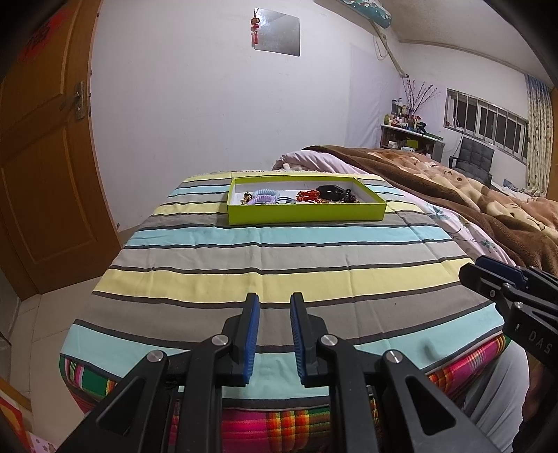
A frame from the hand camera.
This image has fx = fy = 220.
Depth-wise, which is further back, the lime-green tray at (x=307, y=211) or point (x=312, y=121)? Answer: point (x=312, y=121)
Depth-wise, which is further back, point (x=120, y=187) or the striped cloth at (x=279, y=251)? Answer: point (x=120, y=187)
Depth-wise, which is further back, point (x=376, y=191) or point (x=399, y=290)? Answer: point (x=376, y=191)
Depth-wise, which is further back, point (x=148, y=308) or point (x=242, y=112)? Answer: point (x=242, y=112)
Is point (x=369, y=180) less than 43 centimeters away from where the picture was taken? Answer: no
